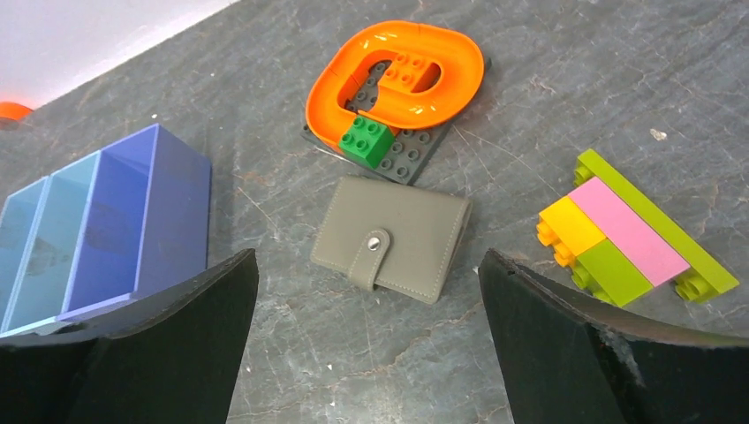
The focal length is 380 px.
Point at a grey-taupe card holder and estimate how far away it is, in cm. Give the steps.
Position in the image: (394, 224)
Endpoints: (378, 284), (402, 186)
Apparent span = sqrt((402 - 378)**2 + (284 - 186)**2) = 101 px
Actual span ~ 7.5 cm
Distance from the camera = focal length * actual span / apparent span = 380 * 7.5 / 101 = 28.2 cm
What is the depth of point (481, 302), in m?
0.25
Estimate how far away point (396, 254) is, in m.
0.26
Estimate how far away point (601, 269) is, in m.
0.20
